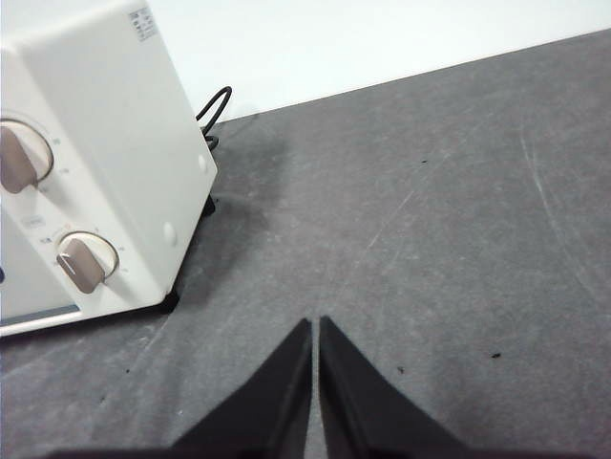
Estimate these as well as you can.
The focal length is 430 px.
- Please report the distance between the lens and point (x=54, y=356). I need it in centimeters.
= 32.5
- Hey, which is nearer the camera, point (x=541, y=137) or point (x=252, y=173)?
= point (x=541, y=137)
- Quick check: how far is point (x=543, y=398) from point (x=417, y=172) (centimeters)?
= 25.0
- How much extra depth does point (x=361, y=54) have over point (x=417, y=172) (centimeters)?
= 22.8
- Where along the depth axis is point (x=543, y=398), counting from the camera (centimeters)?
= 21.0
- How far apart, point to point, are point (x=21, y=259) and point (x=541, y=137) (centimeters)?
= 44.4
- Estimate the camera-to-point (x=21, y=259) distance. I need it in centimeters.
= 28.3
